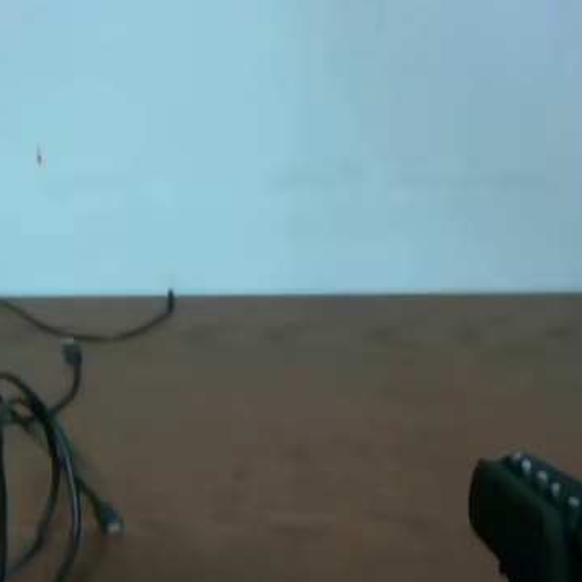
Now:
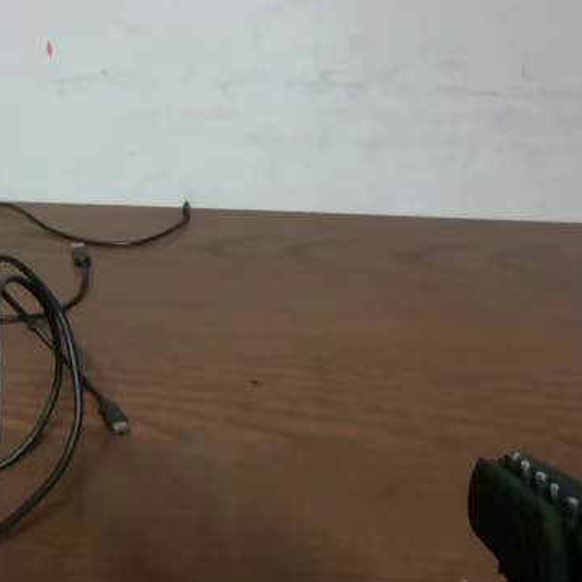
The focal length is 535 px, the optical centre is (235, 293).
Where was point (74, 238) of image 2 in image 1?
[65, 333]
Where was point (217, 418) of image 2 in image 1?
[206, 514]
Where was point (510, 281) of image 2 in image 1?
[477, 355]
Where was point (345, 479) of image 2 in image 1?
[328, 570]
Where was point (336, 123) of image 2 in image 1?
[307, 213]
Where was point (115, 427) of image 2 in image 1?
[109, 527]
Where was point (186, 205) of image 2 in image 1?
[170, 294]
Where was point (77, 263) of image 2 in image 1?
[69, 359]
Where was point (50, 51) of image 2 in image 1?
[39, 159]
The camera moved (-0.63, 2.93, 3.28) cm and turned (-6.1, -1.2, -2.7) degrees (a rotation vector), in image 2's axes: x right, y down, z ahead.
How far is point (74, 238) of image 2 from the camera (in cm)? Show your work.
Match in image 1: (65, 333)
Lens distortion: small
With the camera's turn undone = (65, 333) rotated by (6.1, 1.2, 2.7) degrees = (77, 268)
Disparity in y = 268 - 238 = 30 px
Pixels from centre = 268 - 293 = -25 px
Depth = (focal length × move down - pixels from centre × move ahead) / disparity = (535 × 2.93 - (-25) × 3.28) / 30 = (1567.55 - (-82)) / 30 = 1649.55 / 30 = 55.0 cm
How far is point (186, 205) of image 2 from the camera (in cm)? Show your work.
Match in image 1: (170, 294)
Lens distortion: small
With the camera's turn undone = (170, 294) rotated by (6.1, 1.2, 2.7) degrees = (182, 234)
Disparity in y = 234 - 205 = 29 px
Pixels from centre = 234 - 293 = -59 px
Depth = (focal length × move down - pixels from centre × move ahead) / disparity = (535 × 2.93 - (-59) × 3.28) / 29 = (1567.55 - (-193.52)) / 29 = 1761.07 / 29 = 60.7 cm
